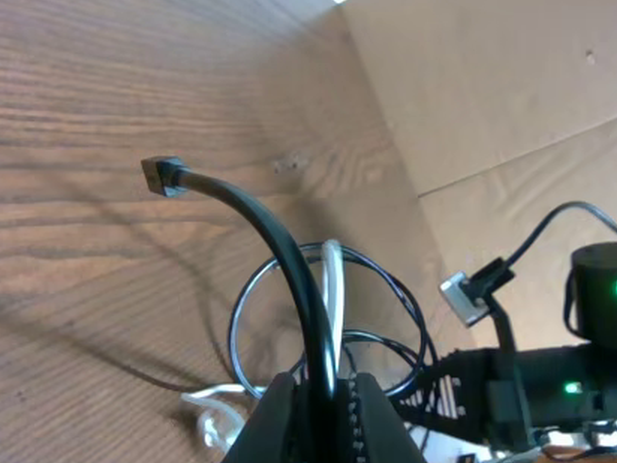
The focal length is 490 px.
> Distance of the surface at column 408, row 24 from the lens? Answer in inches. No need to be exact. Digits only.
36
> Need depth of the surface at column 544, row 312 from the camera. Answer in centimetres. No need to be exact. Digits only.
90
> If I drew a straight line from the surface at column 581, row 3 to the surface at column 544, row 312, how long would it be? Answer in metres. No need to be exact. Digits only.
0.54
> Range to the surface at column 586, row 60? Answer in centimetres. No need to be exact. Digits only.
79
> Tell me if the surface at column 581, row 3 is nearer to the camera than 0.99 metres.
yes
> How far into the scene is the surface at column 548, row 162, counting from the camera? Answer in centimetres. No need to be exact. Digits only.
85
